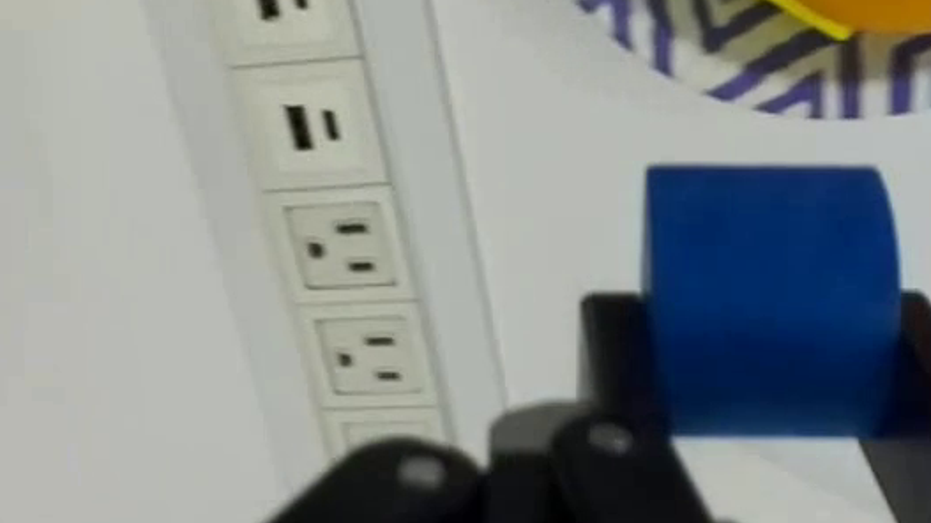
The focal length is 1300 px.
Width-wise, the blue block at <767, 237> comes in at 3.0 cm.
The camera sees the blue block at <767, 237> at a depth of 16.1 cm.
